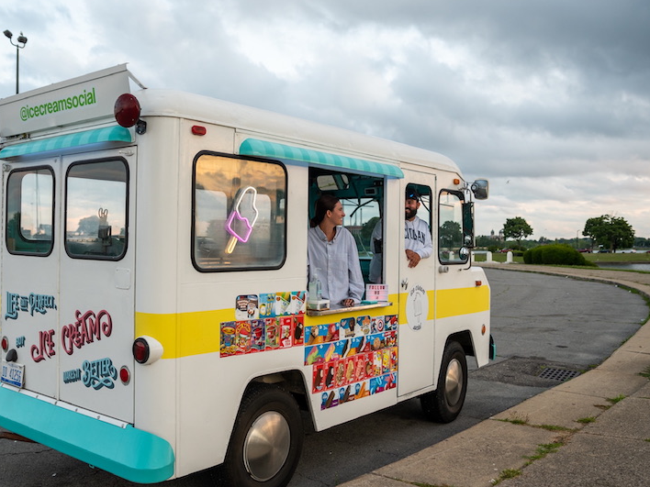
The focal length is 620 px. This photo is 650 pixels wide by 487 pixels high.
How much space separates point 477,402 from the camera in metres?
7.15

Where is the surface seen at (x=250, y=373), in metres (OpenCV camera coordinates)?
(-0.48, 0.84, 3.96)

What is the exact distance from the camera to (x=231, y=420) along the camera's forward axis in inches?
151

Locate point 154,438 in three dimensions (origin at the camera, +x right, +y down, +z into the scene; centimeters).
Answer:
(-97, 112, 345)

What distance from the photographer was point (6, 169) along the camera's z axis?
4600mm

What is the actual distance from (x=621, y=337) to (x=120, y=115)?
11058mm

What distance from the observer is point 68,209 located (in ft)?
13.4

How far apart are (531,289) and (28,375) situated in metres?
20.3

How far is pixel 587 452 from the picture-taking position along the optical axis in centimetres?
491

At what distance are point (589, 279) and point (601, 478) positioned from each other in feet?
80.8

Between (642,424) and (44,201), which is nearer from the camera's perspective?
(44,201)

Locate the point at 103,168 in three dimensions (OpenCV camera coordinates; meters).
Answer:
(-1.40, -0.48, 3.86)

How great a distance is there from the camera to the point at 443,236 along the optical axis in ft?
20.1

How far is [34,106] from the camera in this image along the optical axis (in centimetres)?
427

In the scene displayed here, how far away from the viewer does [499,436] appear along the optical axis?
5405 millimetres

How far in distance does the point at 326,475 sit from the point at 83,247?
8.28ft

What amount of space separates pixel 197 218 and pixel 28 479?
2.51 m

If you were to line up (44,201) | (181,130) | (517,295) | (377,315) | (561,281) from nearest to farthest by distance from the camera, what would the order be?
(181,130) → (44,201) → (377,315) → (517,295) → (561,281)

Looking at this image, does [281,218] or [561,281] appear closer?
[281,218]

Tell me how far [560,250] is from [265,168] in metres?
43.3

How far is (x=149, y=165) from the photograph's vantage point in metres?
3.54

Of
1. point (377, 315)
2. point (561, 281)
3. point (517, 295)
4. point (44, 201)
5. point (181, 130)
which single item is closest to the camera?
point (181, 130)

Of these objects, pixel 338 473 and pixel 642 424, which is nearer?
pixel 338 473
